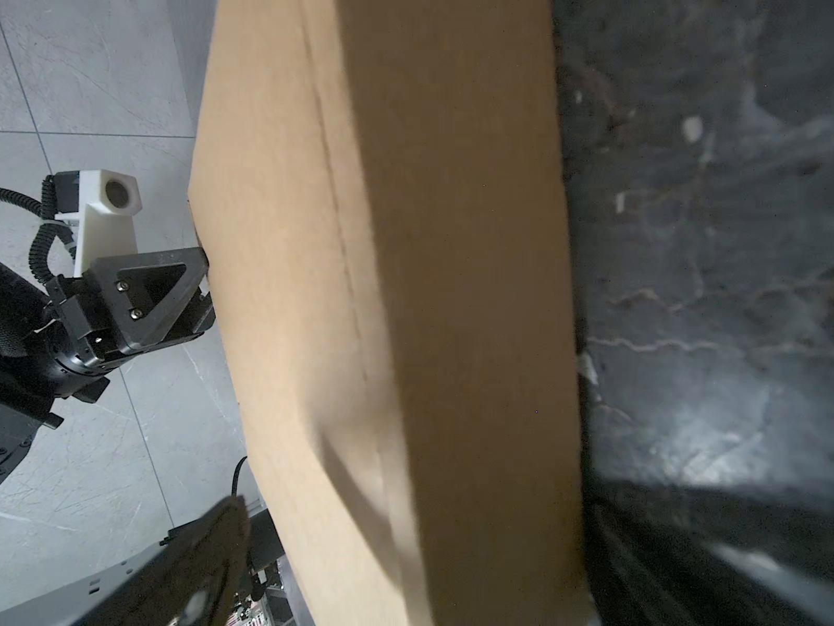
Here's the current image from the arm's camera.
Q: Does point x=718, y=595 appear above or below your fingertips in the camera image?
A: below
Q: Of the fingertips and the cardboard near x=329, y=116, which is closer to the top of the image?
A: the cardboard near x=329, y=116
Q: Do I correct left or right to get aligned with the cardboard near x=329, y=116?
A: left
